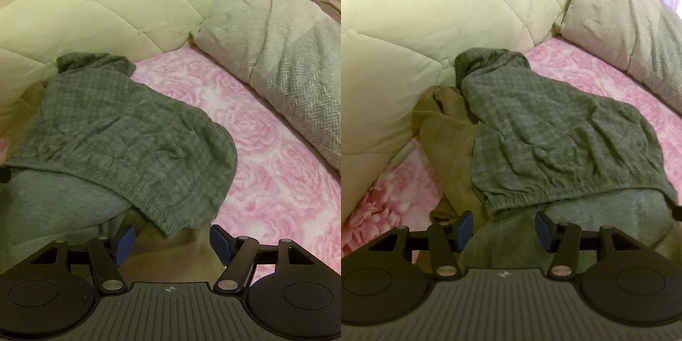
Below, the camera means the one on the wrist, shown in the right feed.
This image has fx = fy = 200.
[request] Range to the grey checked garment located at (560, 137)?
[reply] Approx. 23.6 cm
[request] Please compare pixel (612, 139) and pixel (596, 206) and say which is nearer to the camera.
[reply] Pixel (596, 206)
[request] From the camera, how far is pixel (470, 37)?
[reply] Approx. 27.3 cm
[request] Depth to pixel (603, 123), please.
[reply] Approx. 24.8 cm
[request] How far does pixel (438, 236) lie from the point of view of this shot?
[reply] Approx. 8.5 cm
